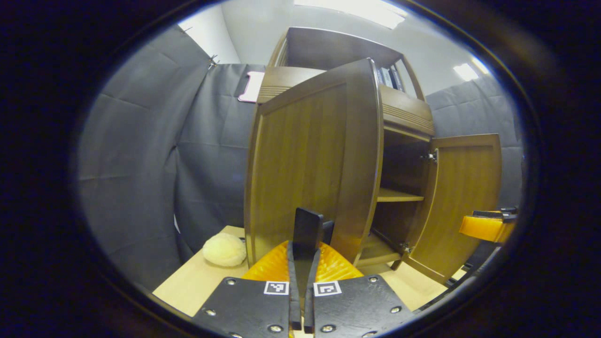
Depth estimate for the pale fluffy ball near (x=225, y=249), please. Use centimetres. Leave out the unit.
Answer: 44.5
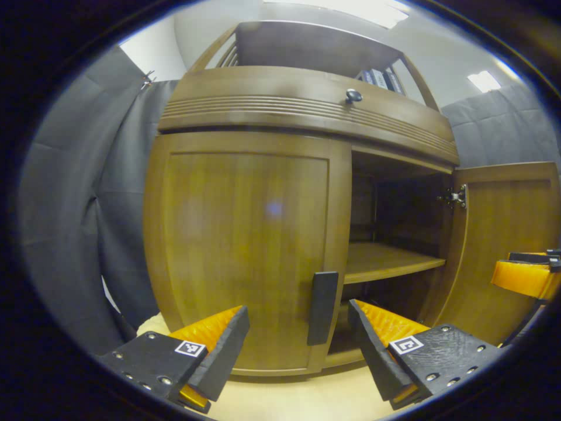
Depth estimate for the shoe cabinet near (x=307, y=111), please. Use centimetres. Leave out the unit.
Answer: 24.5
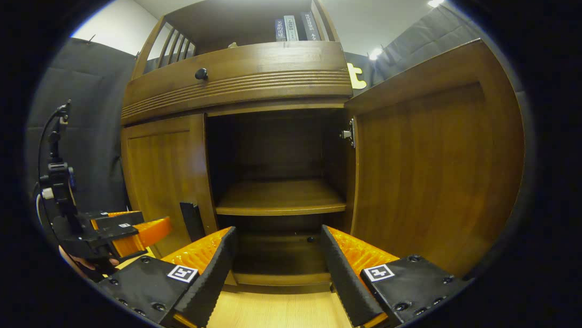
Depth estimate for the bare shelf near (x=278, y=199), please. Use centimetres. Leave out the unit.
Answer: 39.7
